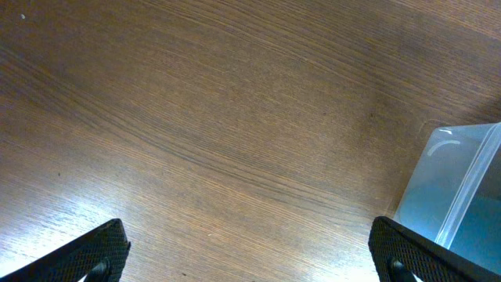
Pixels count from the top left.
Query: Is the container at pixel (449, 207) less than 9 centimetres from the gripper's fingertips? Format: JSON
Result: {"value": false}
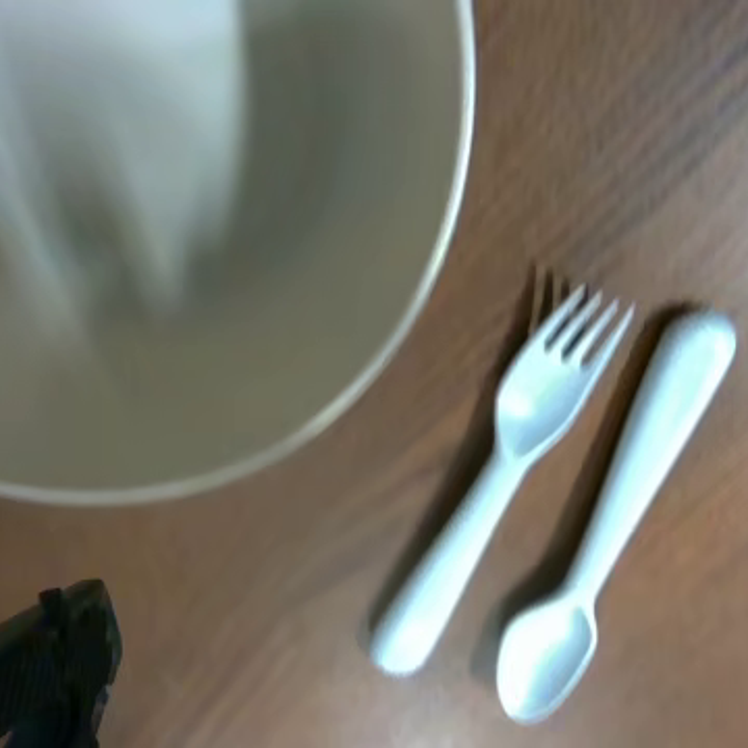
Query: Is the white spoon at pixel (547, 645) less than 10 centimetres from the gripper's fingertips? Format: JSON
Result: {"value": false}
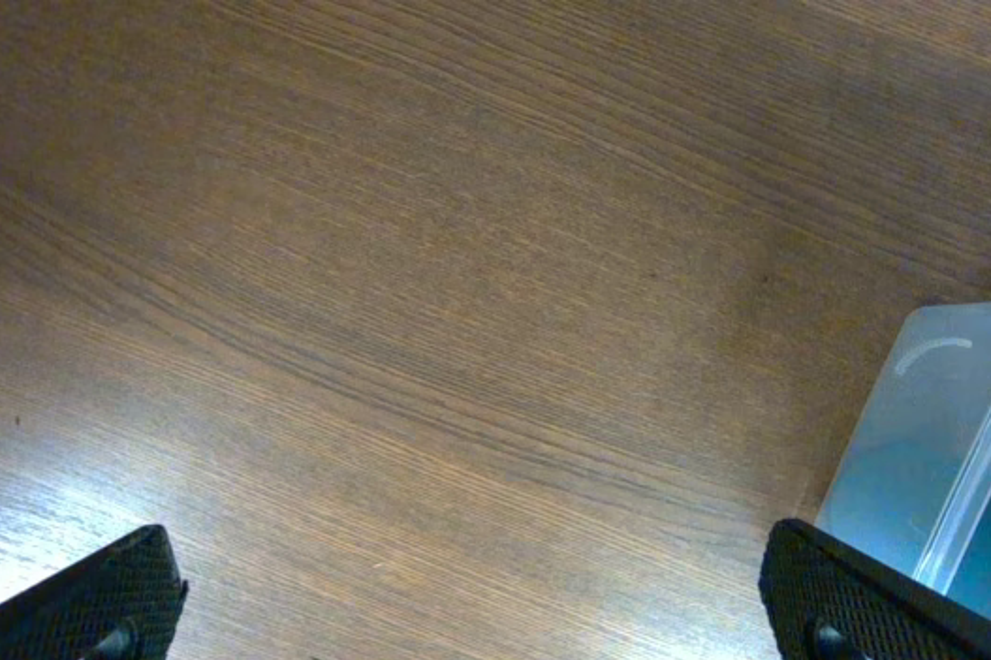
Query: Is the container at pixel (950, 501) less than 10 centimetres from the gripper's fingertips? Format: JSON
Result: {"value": false}
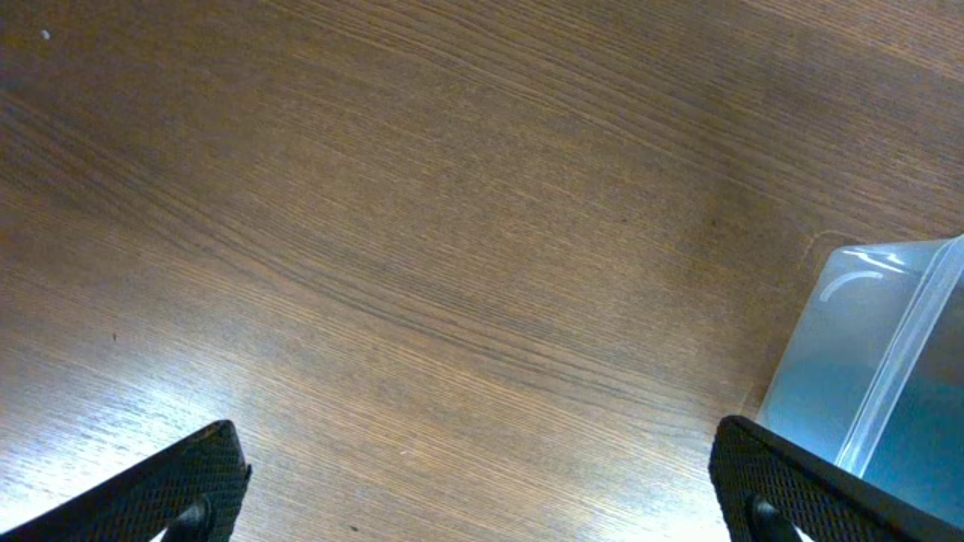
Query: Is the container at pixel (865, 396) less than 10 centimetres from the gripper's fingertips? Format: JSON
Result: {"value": false}
